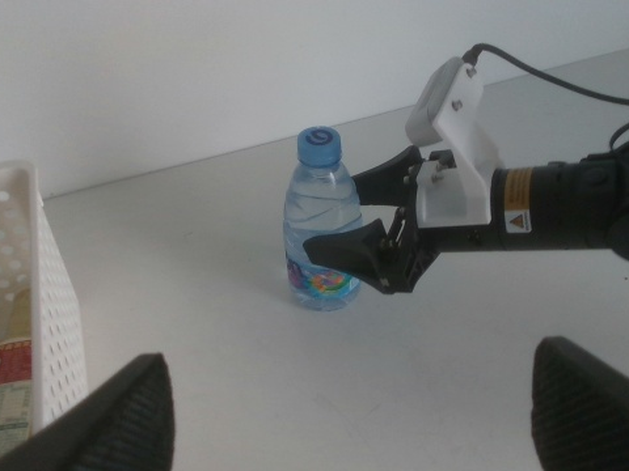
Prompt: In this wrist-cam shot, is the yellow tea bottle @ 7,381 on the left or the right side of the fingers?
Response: left

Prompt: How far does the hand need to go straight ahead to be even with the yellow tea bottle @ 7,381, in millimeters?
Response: 213

